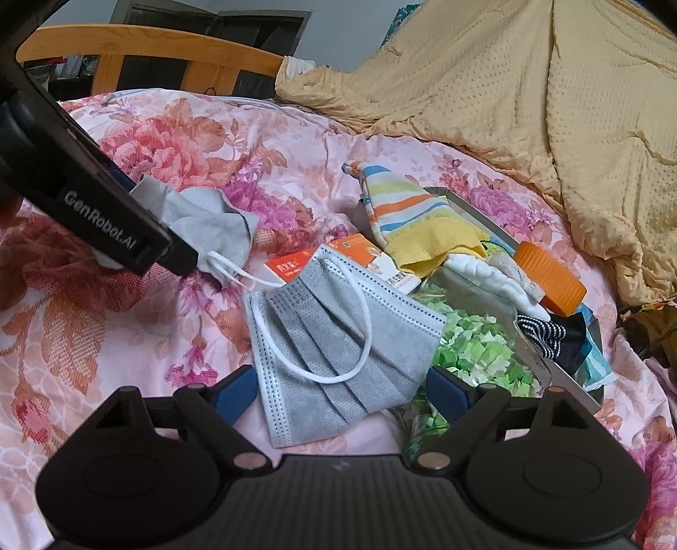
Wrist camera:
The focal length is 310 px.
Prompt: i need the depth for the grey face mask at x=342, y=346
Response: The grey face mask at x=342, y=346 sits 15.0 cm from the camera.

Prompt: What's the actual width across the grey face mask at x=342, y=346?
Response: Edge to edge, the grey face mask at x=342, y=346 spans 10.6 cm.

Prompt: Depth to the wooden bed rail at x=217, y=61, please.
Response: The wooden bed rail at x=217, y=61 has a depth from the camera of 45.5 cm.

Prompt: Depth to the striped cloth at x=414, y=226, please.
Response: From the viewpoint of this photo, the striped cloth at x=414, y=226 is 28.1 cm away.

